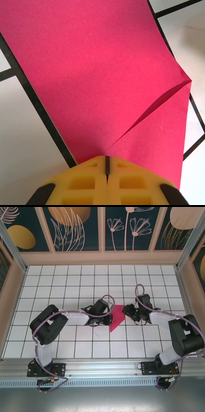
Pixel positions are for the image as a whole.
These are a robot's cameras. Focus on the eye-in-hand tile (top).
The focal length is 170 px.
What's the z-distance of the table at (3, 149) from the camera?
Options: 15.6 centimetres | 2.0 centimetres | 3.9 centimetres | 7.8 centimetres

7.8 centimetres

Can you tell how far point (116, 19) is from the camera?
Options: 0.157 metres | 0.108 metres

0.108 metres

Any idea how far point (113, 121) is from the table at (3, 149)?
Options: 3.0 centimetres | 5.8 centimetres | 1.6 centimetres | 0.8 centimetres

5.8 centimetres

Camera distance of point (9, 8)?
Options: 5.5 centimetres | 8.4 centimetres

8.4 centimetres

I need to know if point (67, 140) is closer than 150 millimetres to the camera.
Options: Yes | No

Yes

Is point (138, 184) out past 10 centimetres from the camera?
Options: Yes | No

No

